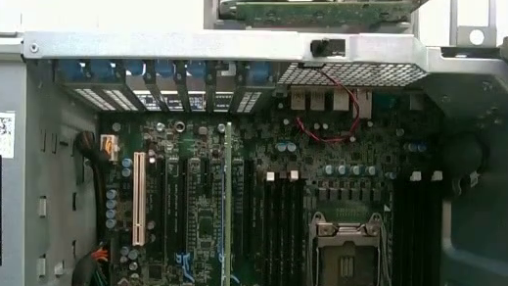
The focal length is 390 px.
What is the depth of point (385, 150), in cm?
36.8
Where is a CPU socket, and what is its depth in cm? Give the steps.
Position in the image: (348, 280)
Opposite edges: (308, 265), (388, 266)
Apparent span = √((388 − 308)² + (266 − 265)²) = 80 px
Real span ≈ 7.6 cm
Distance from the camera = focal length × real span ÷ apparent span = 390 × 7.6 ÷ 80 = 37.0 cm
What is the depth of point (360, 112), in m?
0.338
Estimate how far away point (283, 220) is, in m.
0.365
